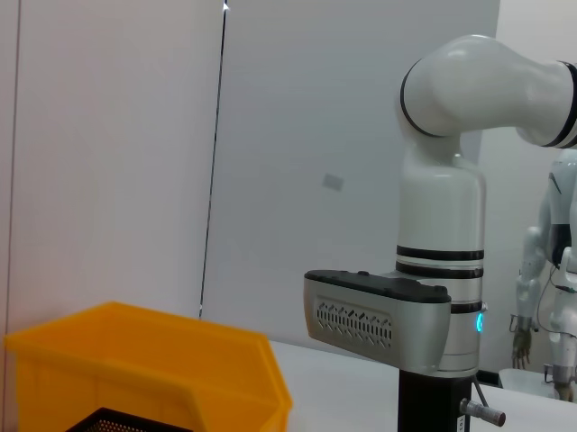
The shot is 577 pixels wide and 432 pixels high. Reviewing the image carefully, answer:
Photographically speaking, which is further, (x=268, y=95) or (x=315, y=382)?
(x=268, y=95)

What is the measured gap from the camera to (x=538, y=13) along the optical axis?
92.79 inches

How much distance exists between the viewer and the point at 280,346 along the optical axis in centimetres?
84.1

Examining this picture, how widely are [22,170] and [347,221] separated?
0.465m

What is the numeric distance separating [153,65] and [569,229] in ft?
5.659

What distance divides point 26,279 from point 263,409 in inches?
10.20

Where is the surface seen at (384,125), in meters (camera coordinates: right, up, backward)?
(0.149, 0.136, -0.803)

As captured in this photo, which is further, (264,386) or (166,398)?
(264,386)

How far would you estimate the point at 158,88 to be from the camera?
0.708m

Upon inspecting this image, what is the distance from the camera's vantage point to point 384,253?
0.817 m

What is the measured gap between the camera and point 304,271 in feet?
2.783

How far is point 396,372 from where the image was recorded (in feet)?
2.549

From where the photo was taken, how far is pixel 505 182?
2463mm

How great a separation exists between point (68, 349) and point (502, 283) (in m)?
2.309

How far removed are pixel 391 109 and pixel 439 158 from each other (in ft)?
1.340

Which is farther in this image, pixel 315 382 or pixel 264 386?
pixel 315 382

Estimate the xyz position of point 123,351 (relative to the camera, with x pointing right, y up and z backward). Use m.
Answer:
(-0.166, -0.139, -0.576)

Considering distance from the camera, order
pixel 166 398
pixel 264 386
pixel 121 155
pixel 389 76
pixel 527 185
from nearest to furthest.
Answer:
1. pixel 166 398
2. pixel 264 386
3. pixel 121 155
4. pixel 389 76
5. pixel 527 185

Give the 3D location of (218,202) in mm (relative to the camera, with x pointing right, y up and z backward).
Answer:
(-102, 27, -880)

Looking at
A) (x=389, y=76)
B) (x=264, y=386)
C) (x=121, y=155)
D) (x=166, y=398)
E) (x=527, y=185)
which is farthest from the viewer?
(x=527, y=185)

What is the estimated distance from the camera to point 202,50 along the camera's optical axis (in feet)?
2.635

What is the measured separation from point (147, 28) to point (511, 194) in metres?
2.148

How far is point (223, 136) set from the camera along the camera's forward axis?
2.851 ft
